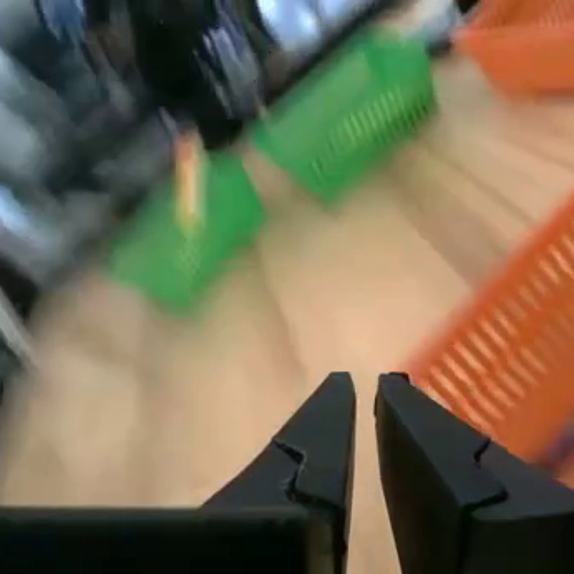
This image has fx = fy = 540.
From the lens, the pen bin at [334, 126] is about 0.419 m away.
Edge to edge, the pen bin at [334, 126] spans 0.143 m.
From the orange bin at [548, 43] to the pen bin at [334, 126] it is 0.160 m.
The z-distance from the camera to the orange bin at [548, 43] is 0.325 m.
